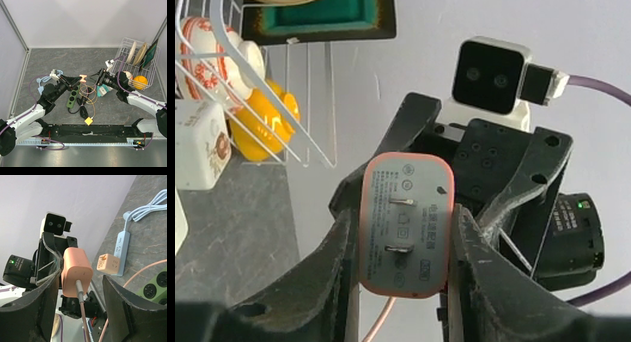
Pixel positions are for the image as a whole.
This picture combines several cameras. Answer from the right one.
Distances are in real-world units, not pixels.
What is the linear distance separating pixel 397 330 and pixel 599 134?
476 mm

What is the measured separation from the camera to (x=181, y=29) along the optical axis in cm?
45.6

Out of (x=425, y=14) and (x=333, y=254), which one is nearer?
(x=333, y=254)

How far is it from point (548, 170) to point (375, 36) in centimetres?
45.3

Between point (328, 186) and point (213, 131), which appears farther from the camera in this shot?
point (328, 186)

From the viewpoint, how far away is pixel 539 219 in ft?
0.801

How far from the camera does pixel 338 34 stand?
0.631m

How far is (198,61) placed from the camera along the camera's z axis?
0.449 m

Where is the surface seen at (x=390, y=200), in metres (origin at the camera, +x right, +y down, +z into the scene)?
(-0.003, 0.008, 0.136)

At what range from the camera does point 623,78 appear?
763mm

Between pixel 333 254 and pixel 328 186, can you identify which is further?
pixel 328 186

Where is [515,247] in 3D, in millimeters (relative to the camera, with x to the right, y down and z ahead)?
(58, 39, 239)

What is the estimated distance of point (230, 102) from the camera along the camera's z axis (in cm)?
48.4

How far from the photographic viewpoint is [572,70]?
771 mm

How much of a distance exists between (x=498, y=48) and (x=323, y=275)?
226 millimetres

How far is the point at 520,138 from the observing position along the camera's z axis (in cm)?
26.5

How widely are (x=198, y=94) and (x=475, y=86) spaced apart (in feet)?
0.965
